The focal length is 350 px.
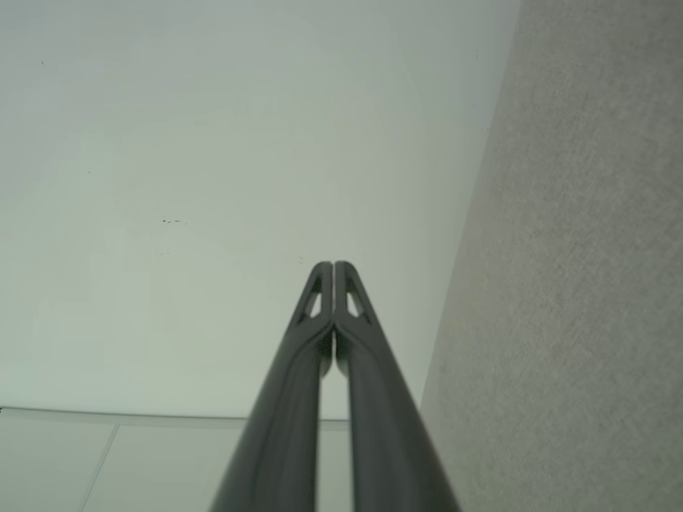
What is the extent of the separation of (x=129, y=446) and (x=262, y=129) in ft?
2.925

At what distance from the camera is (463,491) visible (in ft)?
1.235

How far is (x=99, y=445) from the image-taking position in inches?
34.39

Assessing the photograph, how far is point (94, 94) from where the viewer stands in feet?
1.732

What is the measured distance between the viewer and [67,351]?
35.97 inches

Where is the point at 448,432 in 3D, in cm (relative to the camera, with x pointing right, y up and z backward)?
(13.1, -21.6, -42.9)

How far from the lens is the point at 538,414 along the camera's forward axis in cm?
23.7

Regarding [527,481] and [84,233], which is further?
[84,233]

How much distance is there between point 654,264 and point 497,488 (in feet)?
0.806

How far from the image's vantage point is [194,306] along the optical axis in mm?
803

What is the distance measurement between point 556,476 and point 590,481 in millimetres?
33

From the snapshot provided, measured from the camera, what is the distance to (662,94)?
0.475ft

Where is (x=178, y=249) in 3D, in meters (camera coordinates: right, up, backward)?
(-0.338, 0.015, -0.704)

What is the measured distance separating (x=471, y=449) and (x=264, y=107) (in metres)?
0.532

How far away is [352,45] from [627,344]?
482 millimetres

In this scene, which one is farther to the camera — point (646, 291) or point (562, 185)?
point (562, 185)

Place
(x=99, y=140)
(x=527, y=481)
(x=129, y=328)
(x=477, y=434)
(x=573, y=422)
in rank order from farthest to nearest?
(x=129, y=328) → (x=99, y=140) → (x=477, y=434) → (x=527, y=481) → (x=573, y=422)

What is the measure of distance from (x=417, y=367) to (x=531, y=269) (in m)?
0.728

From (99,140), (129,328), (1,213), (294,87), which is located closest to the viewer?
(294,87)

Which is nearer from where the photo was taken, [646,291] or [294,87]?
[646,291]

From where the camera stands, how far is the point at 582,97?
0.637 ft

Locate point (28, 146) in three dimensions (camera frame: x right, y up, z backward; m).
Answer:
(-0.559, 0.197, -0.579)

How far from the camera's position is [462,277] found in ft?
1.275
